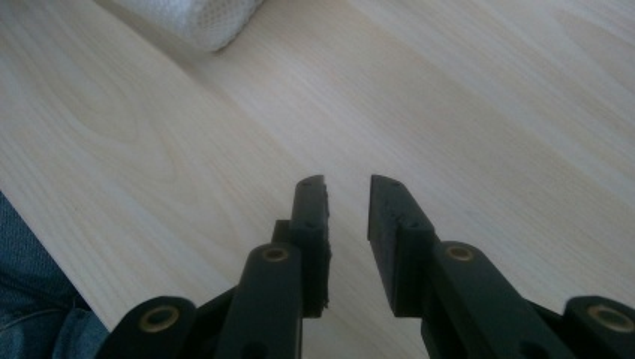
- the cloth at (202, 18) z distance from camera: 6.5in
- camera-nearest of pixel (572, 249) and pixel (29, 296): pixel (572, 249)
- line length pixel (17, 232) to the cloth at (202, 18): 8.0in
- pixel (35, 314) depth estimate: 8.6in
